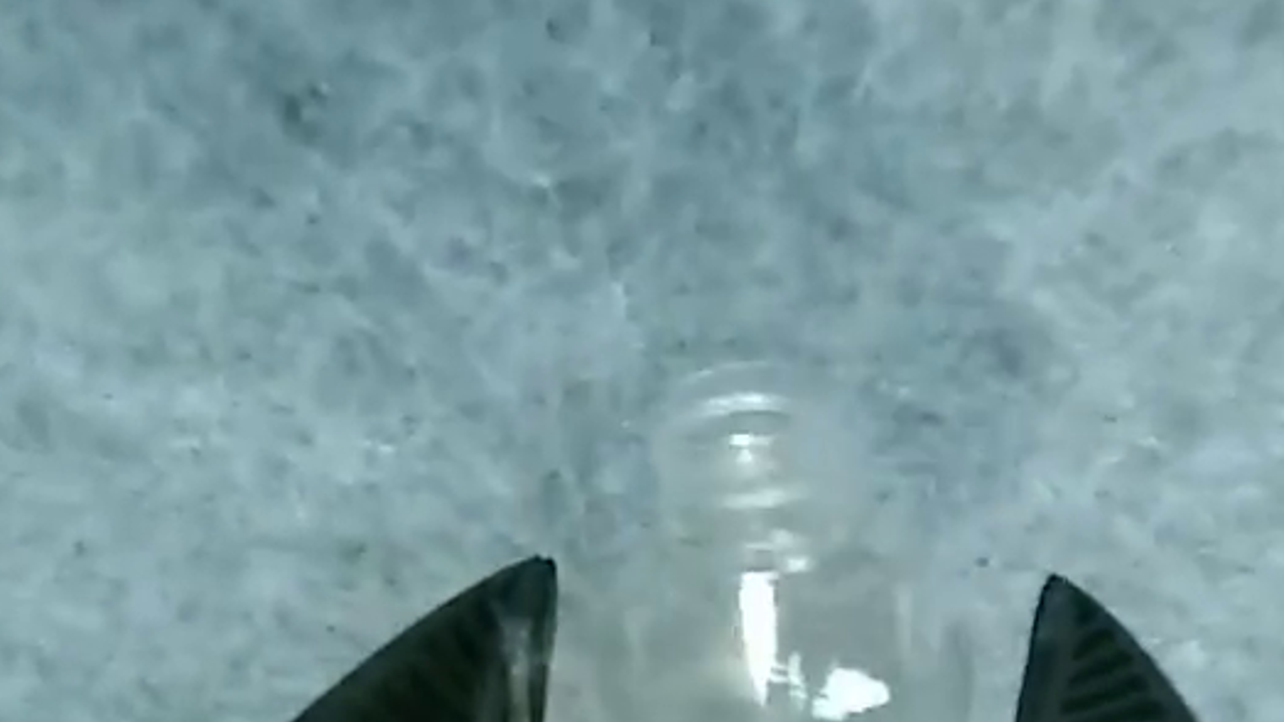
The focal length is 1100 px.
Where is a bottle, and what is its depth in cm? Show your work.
Location: (779, 696)
Edges: (595, 679), (968, 667)
Size in the image = √((968 - 595)² + (679 - 667)²) = 373 px
Real size ≈ 4.6 cm
Depth = focal length · real size / size in the image = 1100 · 4.6 / 373 = 13.6 cm
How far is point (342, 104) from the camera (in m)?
0.12
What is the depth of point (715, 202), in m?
0.12
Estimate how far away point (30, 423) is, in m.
0.14
